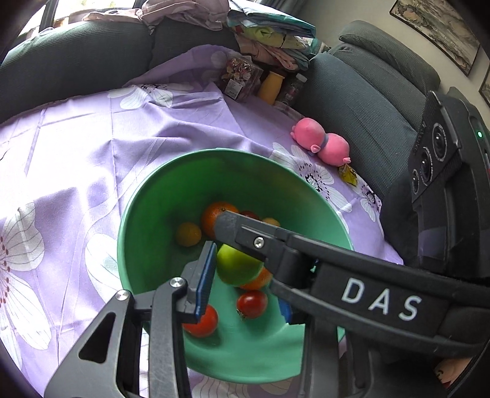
If the gripper always grabs whichever remaining object is closest to the camera, would it grab the small yellow fruit at (187, 235) earlier than the pink plush toy?
Answer:
yes
If someone looked at this image through the back of the sheet, on which side of the small yellow fruit at (187, 235) would they see the pink plush toy, right or left?
Answer:
left
Would the pink plush toy lead if the pink plush toy and the small yellow fruit at (187, 235) got reeled in toward the camera together?
Answer:
no
A tally swapped the sizes of the two items. Which item, the pink plush toy or the small yellow fruit at (187, 235), did it record as the large one?
Answer:
the small yellow fruit
Turn the image a quarter turn anticlockwise: which of the pink plush toy or the green fruit at (237, 268) is then nearer the right-hand edge?
Answer:
the green fruit
Which way should the pink plush toy slide to reach the farther side edge of the photo, right or left?
Answer:
left
